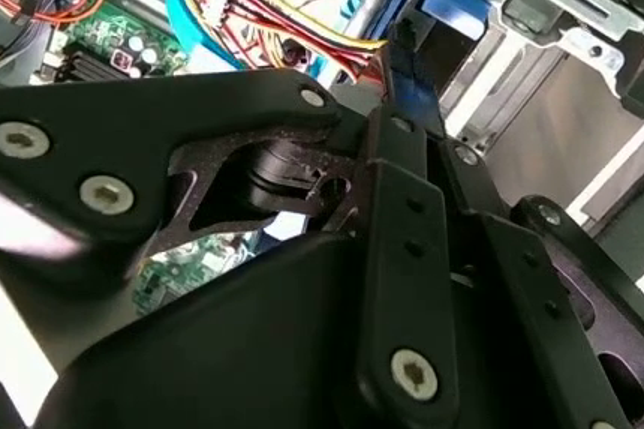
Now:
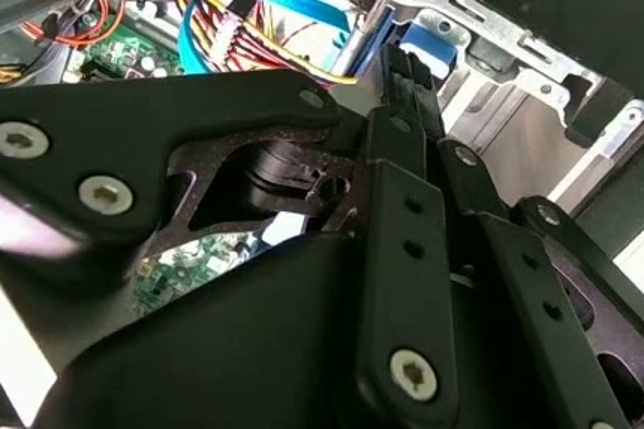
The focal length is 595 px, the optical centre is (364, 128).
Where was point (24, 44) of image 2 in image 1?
[1, 22]
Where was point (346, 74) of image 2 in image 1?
[362, 37]
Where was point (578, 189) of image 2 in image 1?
[632, 169]
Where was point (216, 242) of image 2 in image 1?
[211, 238]
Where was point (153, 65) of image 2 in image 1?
[142, 45]
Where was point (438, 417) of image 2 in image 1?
on the gripper
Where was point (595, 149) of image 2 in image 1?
out of view
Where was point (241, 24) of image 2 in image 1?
out of view
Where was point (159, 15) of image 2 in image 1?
out of view
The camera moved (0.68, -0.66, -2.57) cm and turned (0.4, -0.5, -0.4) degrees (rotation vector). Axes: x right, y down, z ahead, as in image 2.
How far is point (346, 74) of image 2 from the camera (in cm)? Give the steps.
Match in image 1: (362, 37)
Lens distortion: small
Corrected for the turn = (362, 37) rotated by (-0.4, 0.5, 0.4) degrees = (368, 41)
Parallax in y = 41 - 74 = -33 px
Pixels from centre = 41 - 128 = -87 px
Depth = (focal length × move down - pixels from centre × move ahead) / parallax = (595 × (-0.66) - (-87) × (-2.57)) / (-33) = (-392.7 - 223.59) / (-33) = -616.29 / (-33) = 18.7 cm
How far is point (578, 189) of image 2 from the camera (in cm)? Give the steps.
Match in image 1: (632, 169)
Lens distortion: small
Corrected for the turn = (632, 169) rotated by (-0.4, 0.5, 0.4) degrees = (638, 175)
Parallax in x = 638 - 578 = 60 px
Pixels from centre = 638 - 364 = 274 px
Depth = (focal length × move right - pixels from centre × move ahead) / parallax = (595 × 0.68 - 274 × (-2.57)) / 60 = (404.6 - (-704.18)) / 60 = 1108.78 / 60 = 18.5 cm
